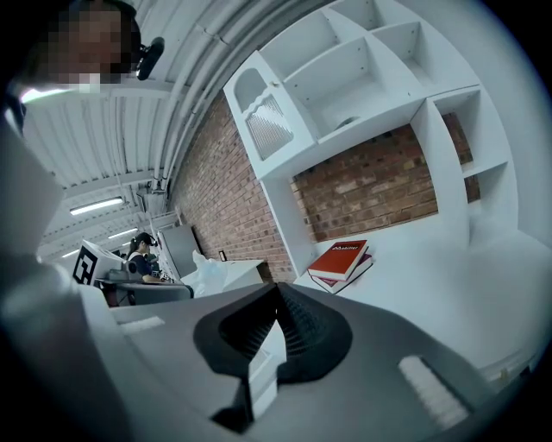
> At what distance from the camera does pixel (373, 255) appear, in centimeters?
From the lens, pixel (373, 255) is about 48.4 centimetres away.
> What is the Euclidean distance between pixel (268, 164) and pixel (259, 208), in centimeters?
Going straight from pixel (268, 164) to pixel (259, 208) covers 56.5 centimetres.
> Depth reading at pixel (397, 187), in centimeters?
Seen from the camera, pixel (397, 187) lies at a depth of 48.8 centimetres.
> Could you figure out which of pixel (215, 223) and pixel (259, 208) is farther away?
Of pixel (215, 223) and pixel (259, 208), the one farther from the camera is pixel (215, 223).
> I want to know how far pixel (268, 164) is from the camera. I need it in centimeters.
The range from the camera to pixel (268, 164) is 51.4 centimetres.
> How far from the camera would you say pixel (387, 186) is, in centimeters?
Looking through the camera, pixel (387, 186) is about 51.5 centimetres away.
